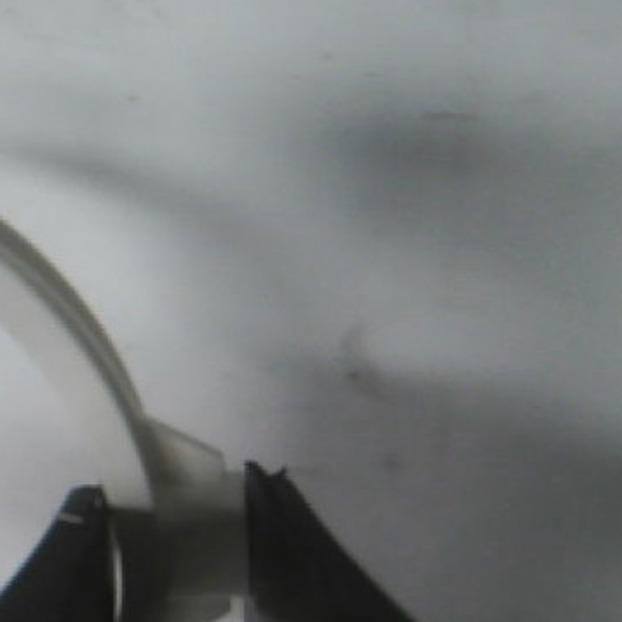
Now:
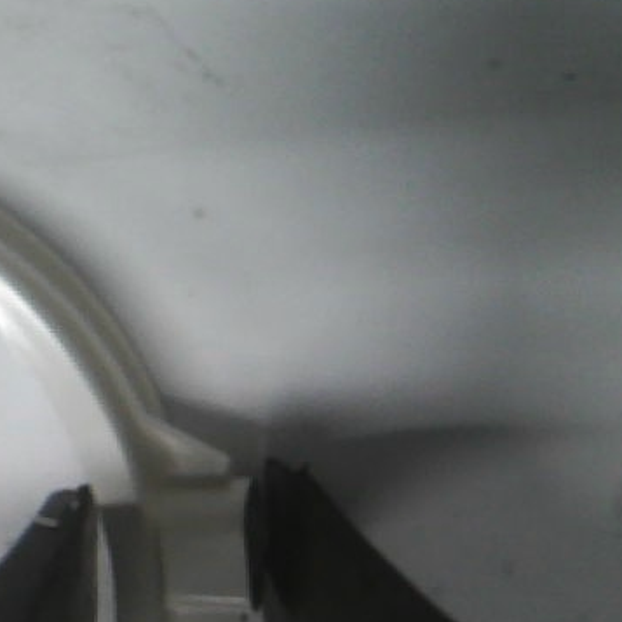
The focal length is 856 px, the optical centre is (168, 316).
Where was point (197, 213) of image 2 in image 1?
[130, 100]
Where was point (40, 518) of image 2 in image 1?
on the gripper
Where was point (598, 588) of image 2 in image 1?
[320, 392]
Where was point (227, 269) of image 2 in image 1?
[141, 141]
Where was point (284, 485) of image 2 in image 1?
on the gripper
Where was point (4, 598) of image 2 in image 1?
on the gripper
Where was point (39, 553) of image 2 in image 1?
on the gripper
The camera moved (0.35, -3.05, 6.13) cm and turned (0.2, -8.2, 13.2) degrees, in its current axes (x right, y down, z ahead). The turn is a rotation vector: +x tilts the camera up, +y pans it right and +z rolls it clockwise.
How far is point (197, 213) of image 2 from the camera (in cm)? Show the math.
Match in image 1: (130, 100)
Lens distortion: small
Without the rotation = (130, 100) rotated by (-0.2, 8.2, -13.2) degrees = (204, 104)
Parallax in y = 104 - 213 = -109 px
Pixels from centre = 104 - 316 = -212 px
Depth = (focal length * move down - pixels from centre * move ahead) / parallax = (856 * (-3.05) - (-212) * 6.13) / (-109) = (-2610.8 - (-1299.56)) / (-109) = -1311.24 / (-109) = 12.0 cm
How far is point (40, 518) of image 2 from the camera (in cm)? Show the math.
Match in image 1: it moves with the camera, so can't triangulate
Estimated depth: about 10.3 cm
